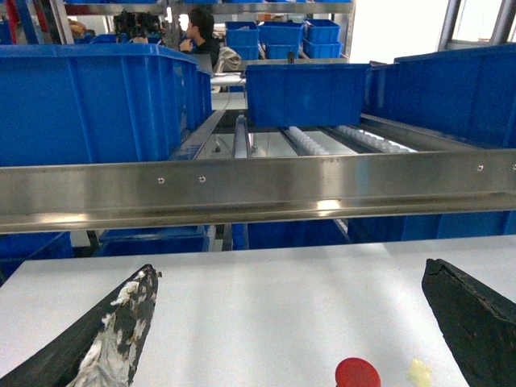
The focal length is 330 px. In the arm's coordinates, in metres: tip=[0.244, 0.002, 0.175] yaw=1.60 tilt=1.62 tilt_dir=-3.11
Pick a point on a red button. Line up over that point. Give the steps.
Red button: pixel (353, 372)
Spot straight below the gripper: below the picture
Gap right in the picture: about 0.066 m
Gap up in the picture: about 0.100 m
Picture right, in the arm's axes = (cos(yaw), sin(yaw)) = (cos(1.60), sin(1.60)) = (-0.029, 1.000)
Picture up, in the arm's axes = (-sin(yaw), cos(yaw)) = (-1.000, -0.029)
Move = gap right * picture right + gap up * picture up = 0.066 * (-0.029, 1.000) + 0.100 * (-1.000, -0.029) = (-0.102, 0.063) m
Target = tip + move = (0.244, 0.002) + (-0.102, 0.063) = (0.142, 0.065) m
Distance to move = sqrt((-0.102)^2 + 0.063^2) = 0.120 m
Lined up before moving (within 0.02 m)? 0.120 >= 0.02, so no
